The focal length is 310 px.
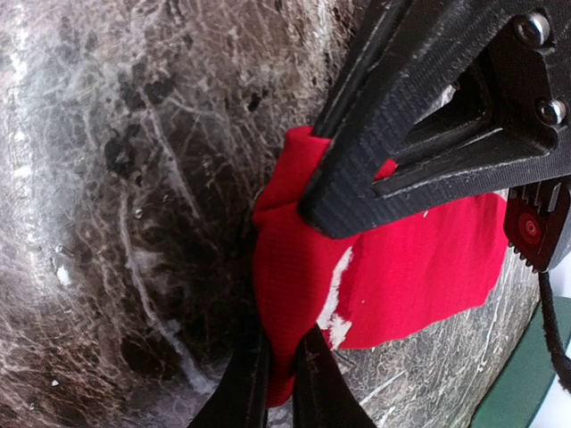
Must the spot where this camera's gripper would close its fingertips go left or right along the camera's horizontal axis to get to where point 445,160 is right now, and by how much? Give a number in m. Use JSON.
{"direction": "right", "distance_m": 0.040}

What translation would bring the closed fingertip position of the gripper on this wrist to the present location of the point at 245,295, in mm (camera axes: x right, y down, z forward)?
(-10, -6, 8)

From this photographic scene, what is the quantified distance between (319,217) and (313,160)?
0.014 metres

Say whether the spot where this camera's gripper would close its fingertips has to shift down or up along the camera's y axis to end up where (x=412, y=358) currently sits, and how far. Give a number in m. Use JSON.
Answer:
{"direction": "down", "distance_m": 0.052}

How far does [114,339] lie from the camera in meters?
0.070

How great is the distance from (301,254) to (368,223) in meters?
0.017

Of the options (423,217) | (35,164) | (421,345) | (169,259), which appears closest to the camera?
(35,164)

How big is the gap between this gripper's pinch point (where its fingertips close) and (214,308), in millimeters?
19

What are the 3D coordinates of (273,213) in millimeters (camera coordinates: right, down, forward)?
(-1, 0, 75)

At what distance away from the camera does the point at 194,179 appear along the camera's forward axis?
7.5 cm

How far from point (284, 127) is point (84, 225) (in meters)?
0.060

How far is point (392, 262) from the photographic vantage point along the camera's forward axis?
114mm

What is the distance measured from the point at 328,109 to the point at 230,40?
0.034 meters

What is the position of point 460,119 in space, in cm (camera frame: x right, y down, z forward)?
(5.3, -2.7, 7.4)

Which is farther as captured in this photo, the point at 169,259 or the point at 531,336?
the point at 531,336

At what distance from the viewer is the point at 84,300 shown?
6.5 centimetres

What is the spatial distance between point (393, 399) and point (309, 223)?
14.9 centimetres

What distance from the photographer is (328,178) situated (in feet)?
0.201

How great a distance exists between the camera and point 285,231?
0.235ft

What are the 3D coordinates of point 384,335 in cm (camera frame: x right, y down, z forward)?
(4.8, 5.4, 12.4)

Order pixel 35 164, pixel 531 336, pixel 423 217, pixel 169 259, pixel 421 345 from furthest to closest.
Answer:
1. pixel 531 336
2. pixel 421 345
3. pixel 423 217
4. pixel 169 259
5. pixel 35 164

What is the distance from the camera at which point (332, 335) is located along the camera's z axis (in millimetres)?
108

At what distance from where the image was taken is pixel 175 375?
8.0 cm

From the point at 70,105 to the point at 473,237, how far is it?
0.644 feet

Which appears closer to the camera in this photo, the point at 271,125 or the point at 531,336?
the point at 271,125

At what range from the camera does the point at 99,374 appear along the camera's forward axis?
0.224 ft
